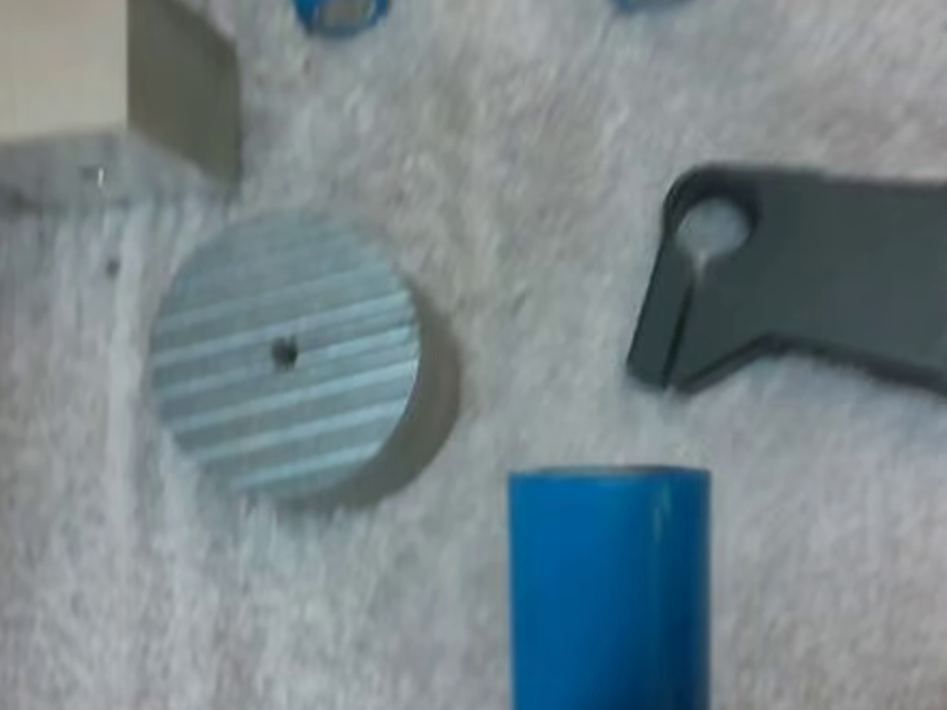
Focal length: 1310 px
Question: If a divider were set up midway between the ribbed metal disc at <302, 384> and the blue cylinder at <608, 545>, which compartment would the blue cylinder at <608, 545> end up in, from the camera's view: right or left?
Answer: right

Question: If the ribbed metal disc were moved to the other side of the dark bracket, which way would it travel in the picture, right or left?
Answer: right

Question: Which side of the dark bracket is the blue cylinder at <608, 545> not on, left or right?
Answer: right

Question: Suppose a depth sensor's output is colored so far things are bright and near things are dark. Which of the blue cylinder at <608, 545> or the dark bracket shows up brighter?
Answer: the dark bracket

